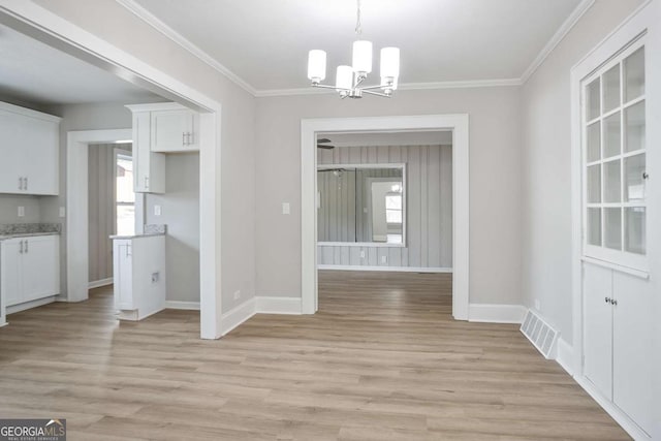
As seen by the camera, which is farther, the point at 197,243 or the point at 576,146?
the point at 197,243

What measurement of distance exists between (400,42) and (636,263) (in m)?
2.33

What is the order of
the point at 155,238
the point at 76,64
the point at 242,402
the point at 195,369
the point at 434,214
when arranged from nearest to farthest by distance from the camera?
the point at 242,402, the point at 195,369, the point at 76,64, the point at 155,238, the point at 434,214

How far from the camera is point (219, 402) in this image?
2543mm

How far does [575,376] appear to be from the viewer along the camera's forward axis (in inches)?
111

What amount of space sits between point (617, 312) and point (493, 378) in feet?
3.13

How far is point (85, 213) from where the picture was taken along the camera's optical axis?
5453 mm

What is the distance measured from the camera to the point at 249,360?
10.6ft

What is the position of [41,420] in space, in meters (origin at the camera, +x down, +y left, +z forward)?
(1.17, 1.68, 2.33)

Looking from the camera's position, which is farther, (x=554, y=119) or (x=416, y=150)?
(x=416, y=150)

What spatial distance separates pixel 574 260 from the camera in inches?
112

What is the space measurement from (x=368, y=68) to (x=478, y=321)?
310 cm

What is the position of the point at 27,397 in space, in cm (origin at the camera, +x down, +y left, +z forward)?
(115, 198, 260)

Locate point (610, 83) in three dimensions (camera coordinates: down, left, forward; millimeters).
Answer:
(-834, -1703, 2424)

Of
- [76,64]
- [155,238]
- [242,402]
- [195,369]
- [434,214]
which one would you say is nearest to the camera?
[242,402]

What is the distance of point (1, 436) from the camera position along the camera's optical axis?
7.11 feet

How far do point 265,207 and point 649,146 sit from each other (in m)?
3.66

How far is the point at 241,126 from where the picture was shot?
439 centimetres

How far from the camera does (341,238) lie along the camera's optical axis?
8.49 metres

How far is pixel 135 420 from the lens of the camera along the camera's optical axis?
7.61ft

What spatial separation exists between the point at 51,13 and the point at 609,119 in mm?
3213

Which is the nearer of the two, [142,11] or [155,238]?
[142,11]

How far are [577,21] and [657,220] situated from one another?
5.70 ft
